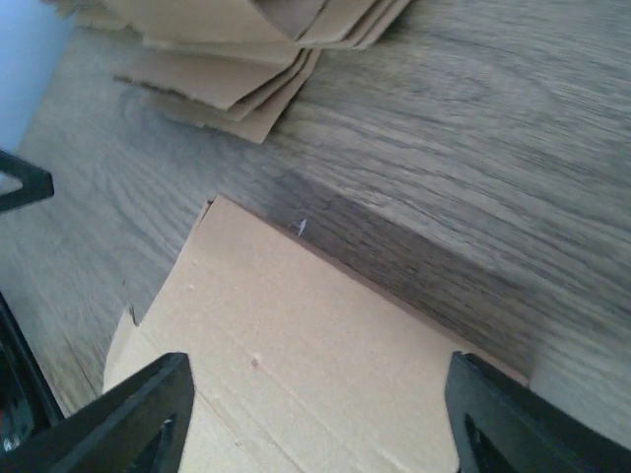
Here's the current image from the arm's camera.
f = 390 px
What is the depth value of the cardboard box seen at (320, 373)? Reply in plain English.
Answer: The cardboard box seen at (320, 373) sits about 16.1cm away.
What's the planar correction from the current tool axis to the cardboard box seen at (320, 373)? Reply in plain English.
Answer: The in-plane displacement from the gripper axis to the cardboard box seen at (320, 373) amounts to 0.1cm to the right and 4.9cm down.
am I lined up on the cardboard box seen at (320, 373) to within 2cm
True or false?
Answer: False.
